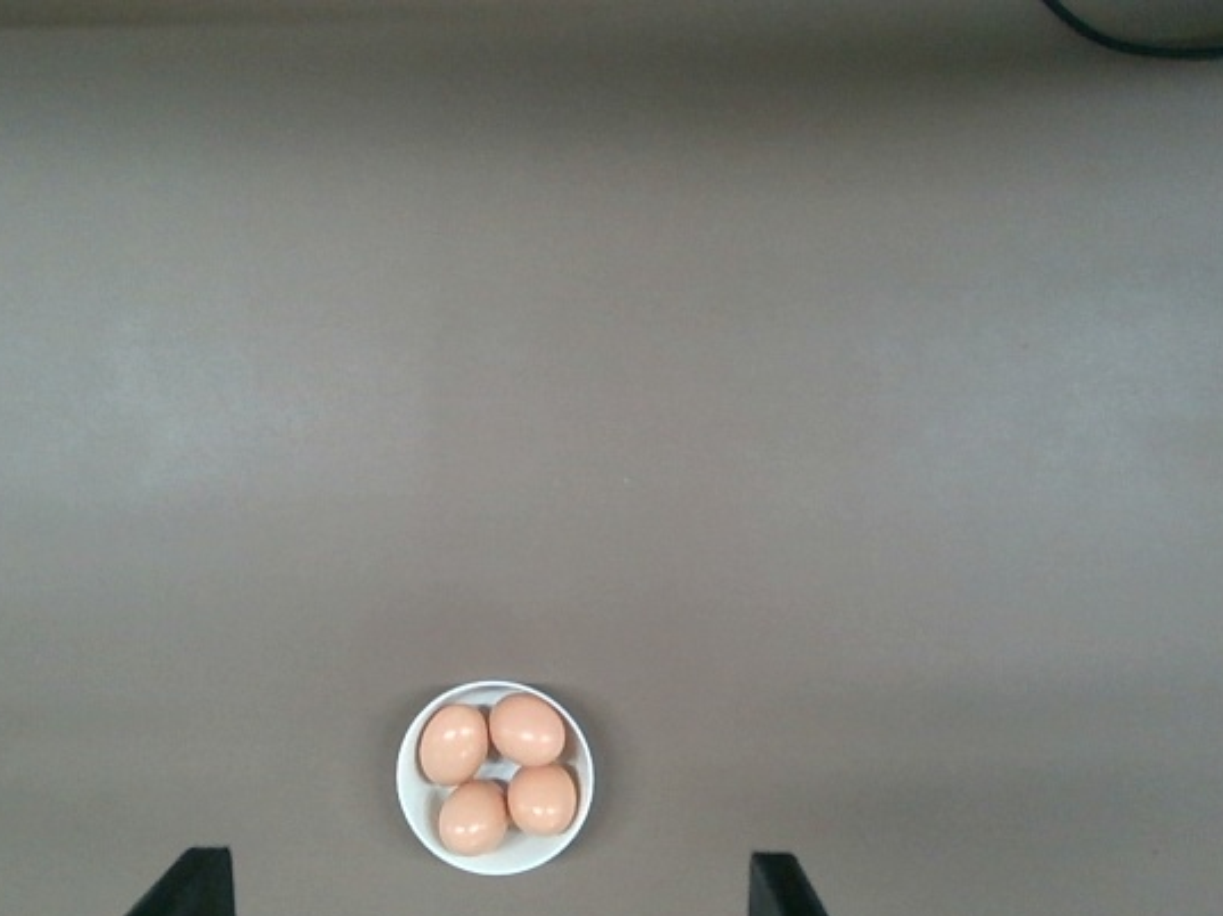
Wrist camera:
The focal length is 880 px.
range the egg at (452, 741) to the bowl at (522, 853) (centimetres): 8.3
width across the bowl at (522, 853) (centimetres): 12.1
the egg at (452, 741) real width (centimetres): 4.1
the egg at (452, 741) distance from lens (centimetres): 52.4
